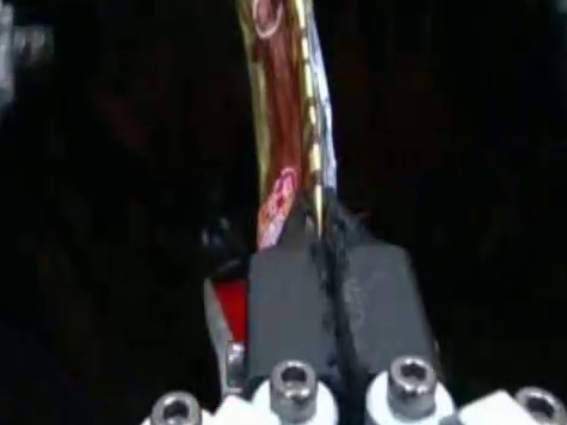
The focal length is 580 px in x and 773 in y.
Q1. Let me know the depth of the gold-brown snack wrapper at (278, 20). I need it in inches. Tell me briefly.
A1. 5.9 inches, roughly.

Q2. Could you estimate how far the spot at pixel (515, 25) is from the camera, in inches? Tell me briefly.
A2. Depth: 9.2 inches.

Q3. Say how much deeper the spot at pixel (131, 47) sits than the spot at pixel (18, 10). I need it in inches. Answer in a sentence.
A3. The spot at pixel (131, 47) is 2.1 inches farther back.

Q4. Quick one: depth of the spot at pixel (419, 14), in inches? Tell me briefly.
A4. Maybe 10.6 inches.

